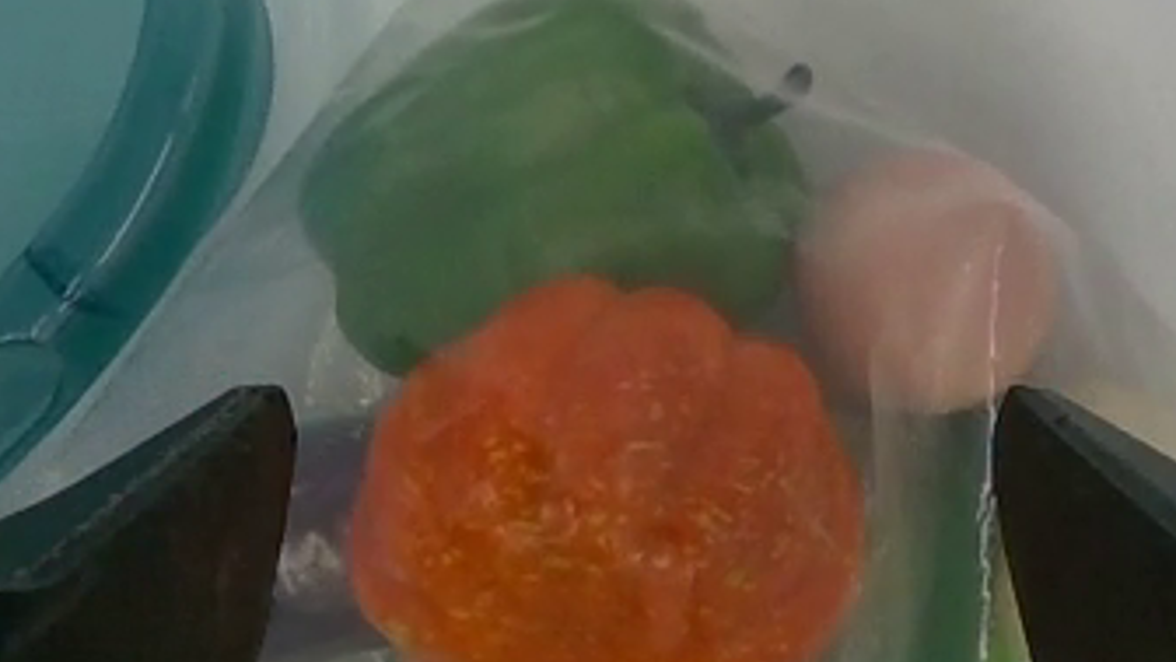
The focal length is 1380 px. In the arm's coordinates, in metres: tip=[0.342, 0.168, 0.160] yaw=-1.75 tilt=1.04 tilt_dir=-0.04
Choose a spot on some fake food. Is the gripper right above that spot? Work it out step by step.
Fake food: pixel (607, 520)
Going straight down, the gripper lands at: (730, 433)
Offset right in the picture ≈ -0.018 m
Offset up in the picture ≈ -0.012 m
Picture right, in the arm's axes = (cos(yaw), sin(yaw)) = (cos(-1.75), sin(-1.75)) = (-0.178, -0.984)
Picture up, in the arm's axes = (-sin(yaw), cos(yaw)) = (0.984, -0.178)
Move = offset right × picture right + offset up × picture up = -0.018 × (-0.178, -0.984) + (-0.012) × (0.984, -0.178) = (-0.009, 0.020) m
Target = tip + move = (0.342, 0.168) + (-0.009, 0.020) = (0.333, 0.188) m
Distance to move = √((-0.009)² + 0.020²) = 0.022 m
Lined up (within 0.02 m)? 0.022 ≥ 0.02, so no
